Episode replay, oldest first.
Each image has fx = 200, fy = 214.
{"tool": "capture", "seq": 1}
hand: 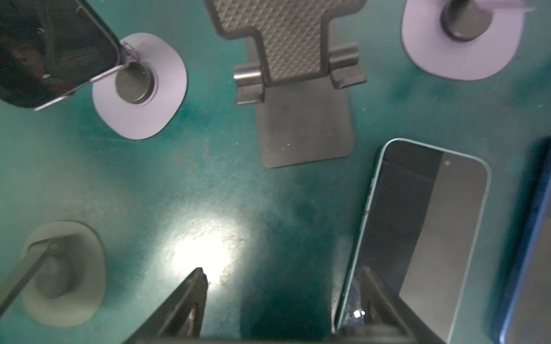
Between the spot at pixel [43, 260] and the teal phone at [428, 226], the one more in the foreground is the teal phone at [428, 226].
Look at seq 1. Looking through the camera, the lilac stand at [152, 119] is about 17.4 cm away.
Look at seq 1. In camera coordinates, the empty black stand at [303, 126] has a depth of 15.2 cm.
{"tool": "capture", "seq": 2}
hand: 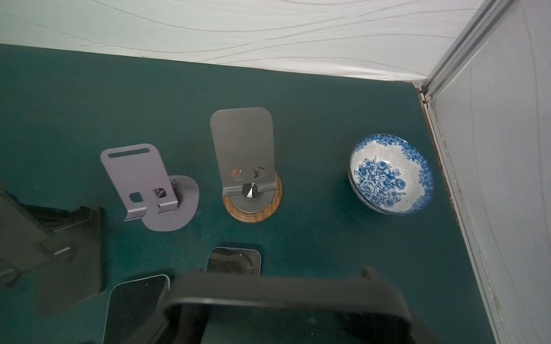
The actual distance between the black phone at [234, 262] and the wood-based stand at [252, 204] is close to 7.8 cm.
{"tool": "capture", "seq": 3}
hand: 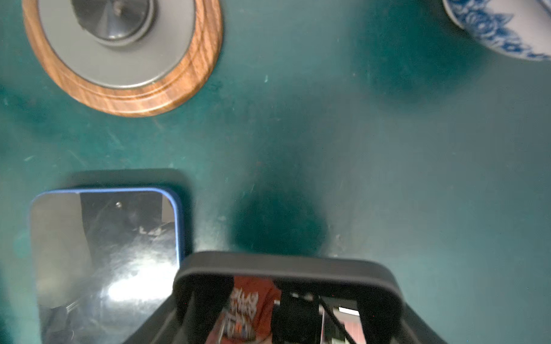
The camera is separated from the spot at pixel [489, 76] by 11.9 cm.
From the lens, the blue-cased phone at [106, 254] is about 10.8 cm away.
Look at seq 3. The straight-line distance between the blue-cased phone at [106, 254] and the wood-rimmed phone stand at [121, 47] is 9.8 cm.
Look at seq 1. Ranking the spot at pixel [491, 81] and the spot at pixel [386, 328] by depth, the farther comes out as the spot at pixel [491, 81].
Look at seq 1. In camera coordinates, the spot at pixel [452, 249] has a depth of 14.2 cm.
